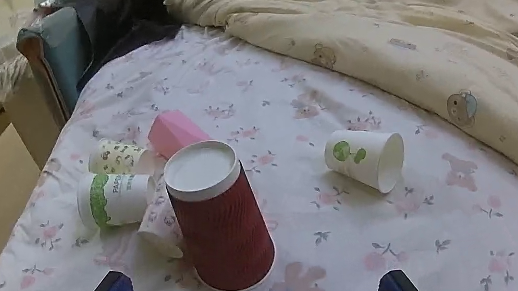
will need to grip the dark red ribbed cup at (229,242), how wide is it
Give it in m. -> Around 0.064 m, I'd say.
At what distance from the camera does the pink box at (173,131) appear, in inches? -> Roughly 16.1 in.
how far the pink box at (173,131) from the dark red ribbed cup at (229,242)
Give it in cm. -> I get 21.2 cm.
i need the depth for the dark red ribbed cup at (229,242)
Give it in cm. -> Looks like 25.4 cm.
